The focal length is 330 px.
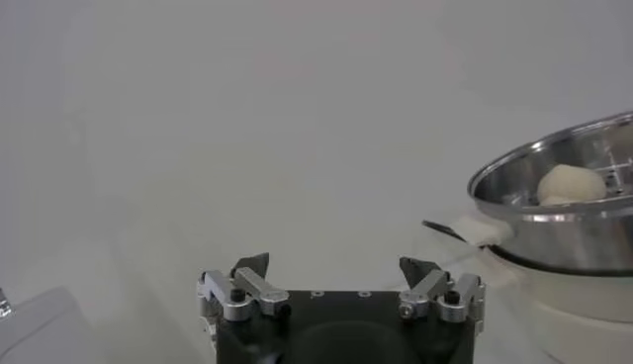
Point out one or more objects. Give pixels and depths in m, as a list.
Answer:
- steamer (554, 214): 0.307 m

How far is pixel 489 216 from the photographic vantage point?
1.254 feet

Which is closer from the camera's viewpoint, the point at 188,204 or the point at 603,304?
the point at 603,304

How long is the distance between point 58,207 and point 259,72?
1.752ft

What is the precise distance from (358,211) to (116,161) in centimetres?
52.7

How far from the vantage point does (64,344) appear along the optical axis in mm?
551

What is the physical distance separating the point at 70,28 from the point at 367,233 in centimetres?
74.0

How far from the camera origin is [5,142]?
0.691 m

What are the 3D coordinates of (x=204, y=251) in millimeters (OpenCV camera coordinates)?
(-251, 151, 716)

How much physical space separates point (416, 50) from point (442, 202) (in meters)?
0.310

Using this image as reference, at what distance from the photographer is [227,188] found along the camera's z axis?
0.690 meters

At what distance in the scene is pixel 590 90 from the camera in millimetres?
646

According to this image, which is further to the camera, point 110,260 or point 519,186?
point 110,260

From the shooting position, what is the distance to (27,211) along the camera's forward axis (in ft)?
2.341

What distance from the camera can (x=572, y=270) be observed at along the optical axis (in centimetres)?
31.6

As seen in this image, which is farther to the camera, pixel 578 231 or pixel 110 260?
pixel 110 260

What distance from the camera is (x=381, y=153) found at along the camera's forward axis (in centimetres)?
66.8

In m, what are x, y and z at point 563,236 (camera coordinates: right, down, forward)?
(0.235, 0.051, 0.309)
